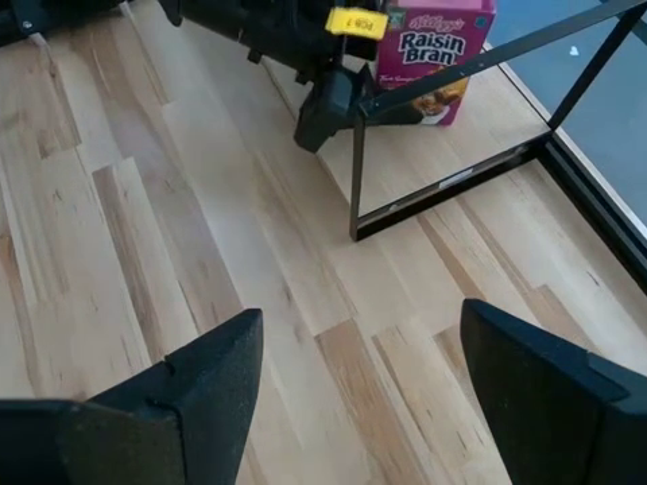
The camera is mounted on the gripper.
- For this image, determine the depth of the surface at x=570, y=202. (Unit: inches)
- 16.2 in, roughly.
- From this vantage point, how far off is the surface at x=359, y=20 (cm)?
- Roughly 30.3 cm from the viewpoint.
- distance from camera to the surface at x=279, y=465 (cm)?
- Roughly 33.4 cm from the viewpoint.
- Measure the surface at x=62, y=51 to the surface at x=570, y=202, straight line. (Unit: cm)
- Roughly 57.8 cm in a straight line.
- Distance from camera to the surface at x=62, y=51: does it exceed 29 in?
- no
